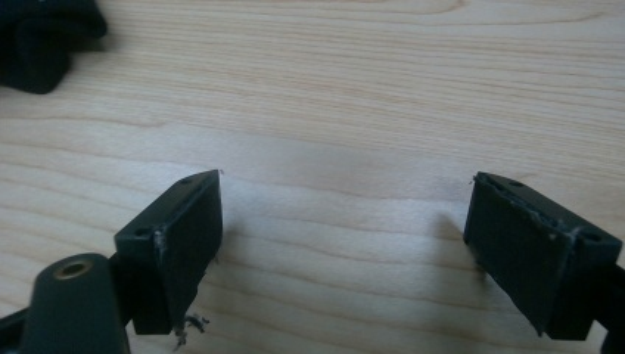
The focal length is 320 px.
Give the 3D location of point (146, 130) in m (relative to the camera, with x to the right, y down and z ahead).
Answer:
(-0.063, -0.018, 0.122)

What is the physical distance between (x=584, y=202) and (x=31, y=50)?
0.673ft

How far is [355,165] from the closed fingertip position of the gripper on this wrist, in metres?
0.012

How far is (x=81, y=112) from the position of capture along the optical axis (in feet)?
0.415

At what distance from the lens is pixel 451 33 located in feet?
0.482

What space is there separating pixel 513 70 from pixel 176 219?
144mm

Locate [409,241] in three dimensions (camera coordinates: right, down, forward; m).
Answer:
(0.031, 0.020, 0.101)

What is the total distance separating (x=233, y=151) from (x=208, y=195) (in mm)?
37

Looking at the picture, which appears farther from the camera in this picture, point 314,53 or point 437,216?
point 314,53

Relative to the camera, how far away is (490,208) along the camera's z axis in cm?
7.8

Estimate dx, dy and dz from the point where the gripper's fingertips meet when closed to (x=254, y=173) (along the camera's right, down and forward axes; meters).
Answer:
(-0.029, -0.008, 0.000)

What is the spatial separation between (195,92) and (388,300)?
106mm

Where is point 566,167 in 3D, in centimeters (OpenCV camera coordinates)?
(9.1, -0.3, 11.3)

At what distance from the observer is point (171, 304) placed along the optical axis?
0.208ft

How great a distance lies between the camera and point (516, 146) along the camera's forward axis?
117 millimetres

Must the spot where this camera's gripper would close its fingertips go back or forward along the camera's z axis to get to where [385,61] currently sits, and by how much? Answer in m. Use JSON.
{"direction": "forward", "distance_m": 0.026}

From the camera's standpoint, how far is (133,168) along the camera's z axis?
0.374 ft

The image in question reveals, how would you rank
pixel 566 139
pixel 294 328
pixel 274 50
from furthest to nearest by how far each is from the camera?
1. pixel 274 50
2. pixel 566 139
3. pixel 294 328

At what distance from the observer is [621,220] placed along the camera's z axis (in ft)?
0.341

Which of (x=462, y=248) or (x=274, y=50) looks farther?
(x=274, y=50)

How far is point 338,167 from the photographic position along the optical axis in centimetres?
11.4

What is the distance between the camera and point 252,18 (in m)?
0.152

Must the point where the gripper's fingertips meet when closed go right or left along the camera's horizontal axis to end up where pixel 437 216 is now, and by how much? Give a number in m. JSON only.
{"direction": "right", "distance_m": 0.032}

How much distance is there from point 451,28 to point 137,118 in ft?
0.469

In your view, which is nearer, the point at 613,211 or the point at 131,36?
the point at 613,211

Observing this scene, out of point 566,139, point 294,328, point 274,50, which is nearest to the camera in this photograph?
point 294,328

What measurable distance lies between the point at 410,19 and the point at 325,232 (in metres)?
0.113
